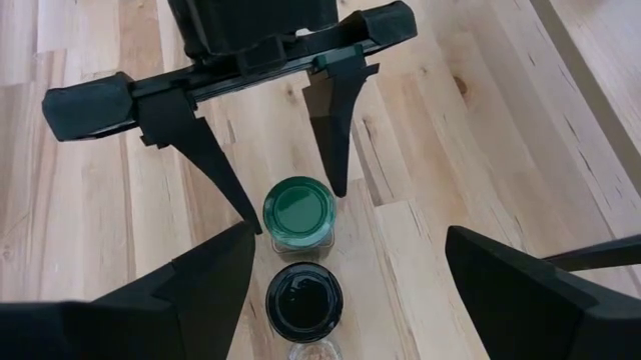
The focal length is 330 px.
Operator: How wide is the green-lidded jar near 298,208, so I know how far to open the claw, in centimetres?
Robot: 4.3 cm.
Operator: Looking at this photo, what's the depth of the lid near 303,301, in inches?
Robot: 7.3 in.
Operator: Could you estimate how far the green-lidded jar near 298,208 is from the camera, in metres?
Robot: 0.199 m.
